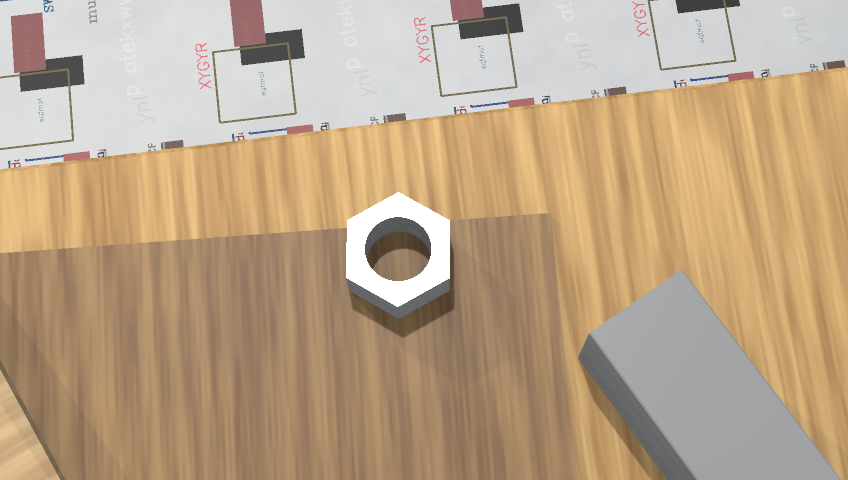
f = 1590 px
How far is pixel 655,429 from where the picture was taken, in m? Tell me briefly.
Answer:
In camera coordinates, pixel 655,429 has a depth of 0.465 metres.
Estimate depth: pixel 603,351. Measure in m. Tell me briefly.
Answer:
The scene depth at pixel 603,351 is 0.466 metres.
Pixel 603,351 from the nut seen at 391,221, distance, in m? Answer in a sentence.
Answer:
In the real scene, pixel 603,351 and the nut seen at 391,221 are separated by 0.081 metres, point to point.
